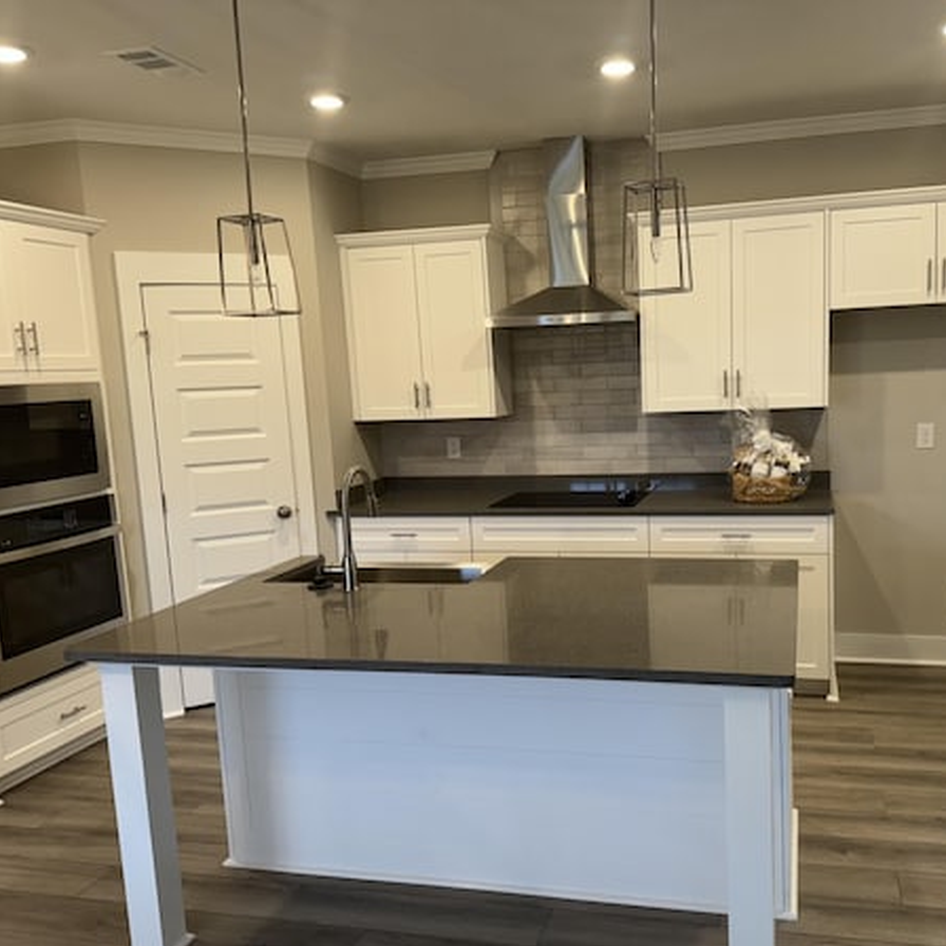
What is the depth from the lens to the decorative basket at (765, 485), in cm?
408.2
